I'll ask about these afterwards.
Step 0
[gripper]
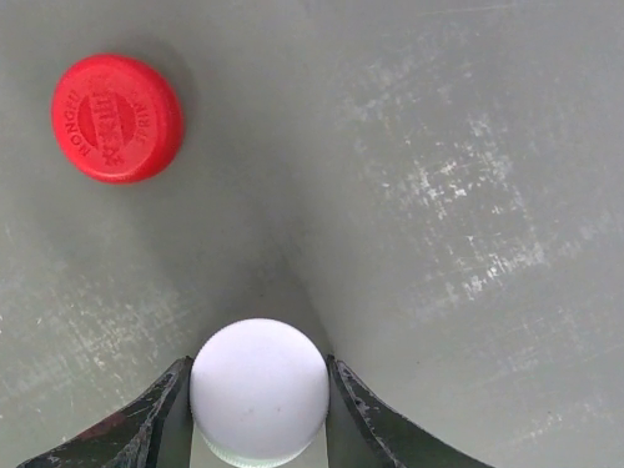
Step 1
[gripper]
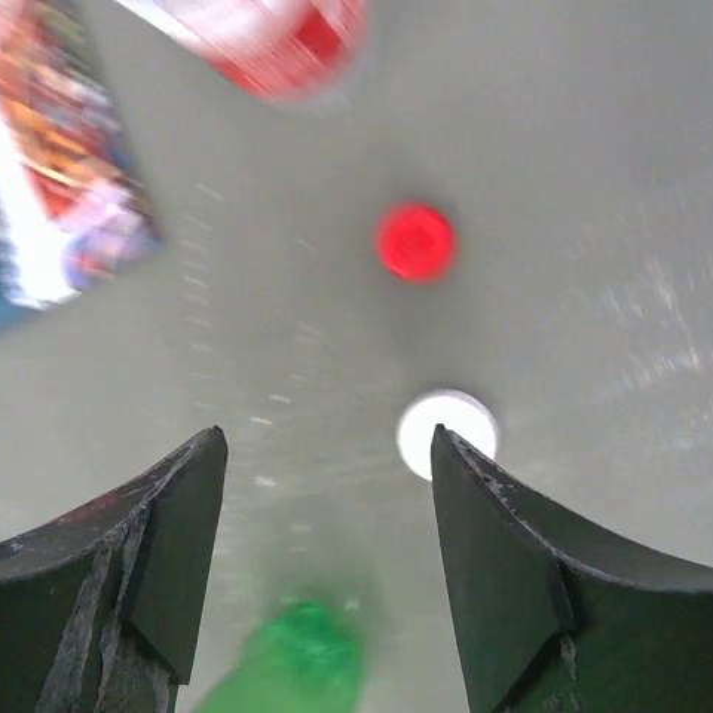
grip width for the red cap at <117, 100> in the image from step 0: 0.032 meters
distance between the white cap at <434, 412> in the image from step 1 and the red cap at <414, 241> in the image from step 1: 0.074 meters
